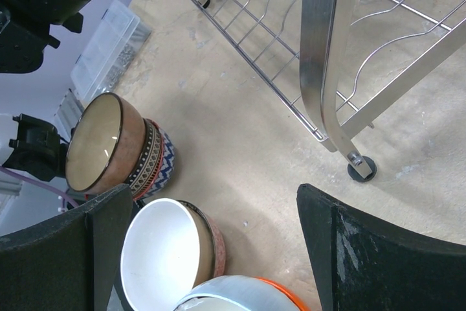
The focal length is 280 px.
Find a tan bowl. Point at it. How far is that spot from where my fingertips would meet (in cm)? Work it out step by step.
Where the fingertips would meet: pixel (214, 189), depth: about 15.0 cm
Tan bowl: pixel (108, 136), depth: about 38.1 cm
Ahead = object depth - fingertip depth = 38.1 - 15.0 = 23.1 cm
Right of the fingertips: about -14.7 cm
Down from the fingertips: about -4.8 cm
Distance = sqrt(ahead^2 + right^2 + down^2) = sqrt(23.1^2 + (-14.7)^2 + (-4.8)^2) = 27.8 cm
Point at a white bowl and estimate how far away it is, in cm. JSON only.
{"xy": [167, 254], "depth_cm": 33.0}
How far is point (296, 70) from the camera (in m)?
0.33
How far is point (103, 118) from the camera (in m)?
0.38
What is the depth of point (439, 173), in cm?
22.2
